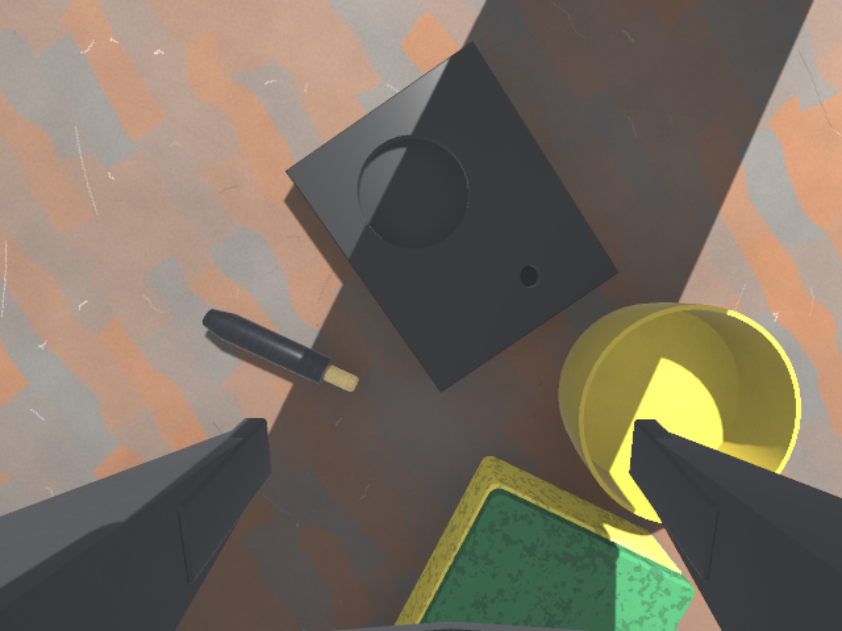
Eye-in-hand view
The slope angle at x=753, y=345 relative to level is 88°.
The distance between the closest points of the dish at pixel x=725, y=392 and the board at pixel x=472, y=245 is 0.011 m.
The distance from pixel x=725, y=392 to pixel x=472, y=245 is 0.100 m.
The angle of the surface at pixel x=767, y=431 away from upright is 1°.
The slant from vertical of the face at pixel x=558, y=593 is 90°.
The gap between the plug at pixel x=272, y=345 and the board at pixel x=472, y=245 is 0.021 m.
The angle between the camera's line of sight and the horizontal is 84°.
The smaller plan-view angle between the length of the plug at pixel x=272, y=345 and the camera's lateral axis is 26°.
